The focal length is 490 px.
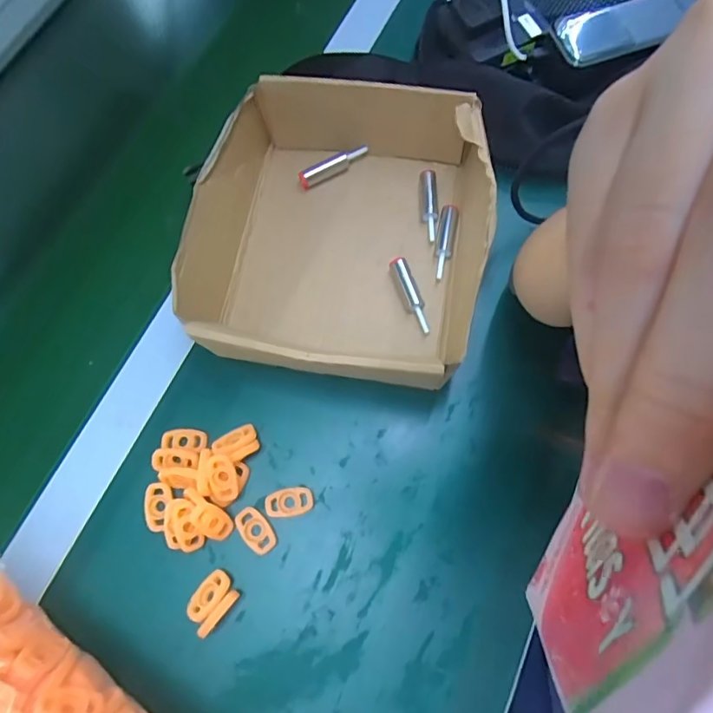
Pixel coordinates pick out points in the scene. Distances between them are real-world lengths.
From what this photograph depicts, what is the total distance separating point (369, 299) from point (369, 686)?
268 millimetres

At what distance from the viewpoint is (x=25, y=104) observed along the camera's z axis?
1353 mm

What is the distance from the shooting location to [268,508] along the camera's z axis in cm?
33.9

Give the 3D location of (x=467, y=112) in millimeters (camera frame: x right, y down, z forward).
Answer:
(80, -177, 358)

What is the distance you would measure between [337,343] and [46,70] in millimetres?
1435

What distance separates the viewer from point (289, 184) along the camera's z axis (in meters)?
0.43

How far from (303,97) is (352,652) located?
0.40 metres

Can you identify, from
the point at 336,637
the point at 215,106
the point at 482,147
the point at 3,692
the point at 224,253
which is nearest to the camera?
the point at 3,692

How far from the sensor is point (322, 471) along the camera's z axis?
1.151 ft

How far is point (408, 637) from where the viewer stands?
31.3 cm

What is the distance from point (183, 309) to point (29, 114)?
4.778 ft

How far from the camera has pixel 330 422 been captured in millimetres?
363

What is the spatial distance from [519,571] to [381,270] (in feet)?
0.79

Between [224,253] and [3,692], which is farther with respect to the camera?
[224,253]

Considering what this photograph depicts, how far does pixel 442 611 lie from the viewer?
0.32 metres

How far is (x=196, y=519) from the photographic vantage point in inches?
12.62

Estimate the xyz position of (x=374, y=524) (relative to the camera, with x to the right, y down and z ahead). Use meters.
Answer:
(0.012, 0.115, 0.339)

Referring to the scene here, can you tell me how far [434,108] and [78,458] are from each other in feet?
1.24

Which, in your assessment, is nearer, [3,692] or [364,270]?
[3,692]

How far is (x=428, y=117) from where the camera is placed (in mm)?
382

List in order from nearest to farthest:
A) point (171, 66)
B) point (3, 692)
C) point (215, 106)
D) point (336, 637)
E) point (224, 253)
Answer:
1. point (3, 692)
2. point (336, 637)
3. point (224, 253)
4. point (171, 66)
5. point (215, 106)

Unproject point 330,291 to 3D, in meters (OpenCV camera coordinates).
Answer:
(-0.021, -0.053, 0.401)
